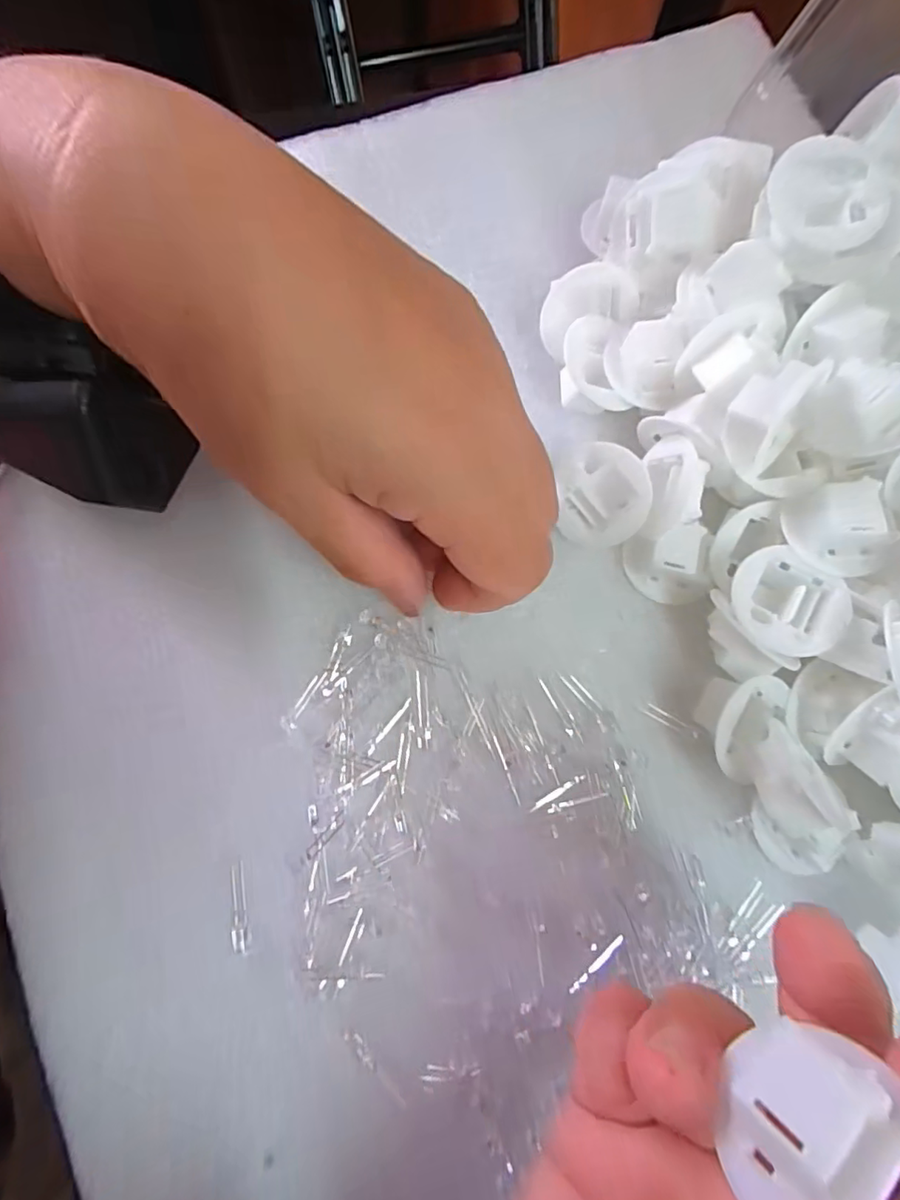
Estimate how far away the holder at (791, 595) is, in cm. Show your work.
Edges: (730, 602), (852, 602)
Actual size ≈ 3.8 cm
Size in the image = 852 - 730 = 122 px
Focal length ≈ 560 px
Depth = focal length * actual size / size in the image = 560 * 3.8 / 122 = 17.4 cm
